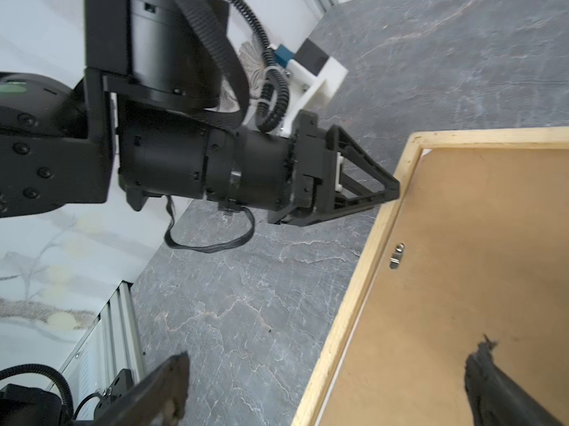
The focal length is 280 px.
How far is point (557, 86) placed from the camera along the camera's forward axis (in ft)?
0.684

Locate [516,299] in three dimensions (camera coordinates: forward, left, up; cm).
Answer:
(16.2, -15.0, -5.3)

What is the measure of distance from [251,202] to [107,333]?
0.503 meters

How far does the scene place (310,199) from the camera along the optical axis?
18.5cm

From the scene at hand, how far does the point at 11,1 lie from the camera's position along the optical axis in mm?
446

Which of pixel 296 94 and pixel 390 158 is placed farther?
pixel 390 158

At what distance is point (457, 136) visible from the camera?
238 mm

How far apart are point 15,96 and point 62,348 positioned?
0.624m

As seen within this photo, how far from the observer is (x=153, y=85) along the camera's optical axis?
16.7 centimetres

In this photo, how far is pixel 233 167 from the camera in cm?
20.0

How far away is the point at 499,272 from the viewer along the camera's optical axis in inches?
6.87

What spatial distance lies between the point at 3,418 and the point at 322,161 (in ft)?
1.195

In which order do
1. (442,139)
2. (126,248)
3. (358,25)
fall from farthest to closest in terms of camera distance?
(126,248) → (358,25) → (442,139)

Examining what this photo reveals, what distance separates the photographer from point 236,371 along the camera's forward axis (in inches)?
12.30

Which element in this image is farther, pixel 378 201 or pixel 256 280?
pixel 256 280

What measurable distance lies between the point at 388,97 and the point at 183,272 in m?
0.404

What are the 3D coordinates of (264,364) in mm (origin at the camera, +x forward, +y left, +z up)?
(291, 18, -145)

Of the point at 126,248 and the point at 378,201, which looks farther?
the point at 126,248

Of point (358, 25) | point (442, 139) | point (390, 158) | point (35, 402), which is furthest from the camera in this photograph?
point (358, 25)

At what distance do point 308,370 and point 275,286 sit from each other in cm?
9.8

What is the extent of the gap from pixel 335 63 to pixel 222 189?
14.4 cm

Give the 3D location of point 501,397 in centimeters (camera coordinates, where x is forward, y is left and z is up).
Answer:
(6.9, -5.9, -4.8)

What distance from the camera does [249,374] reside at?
298 mm
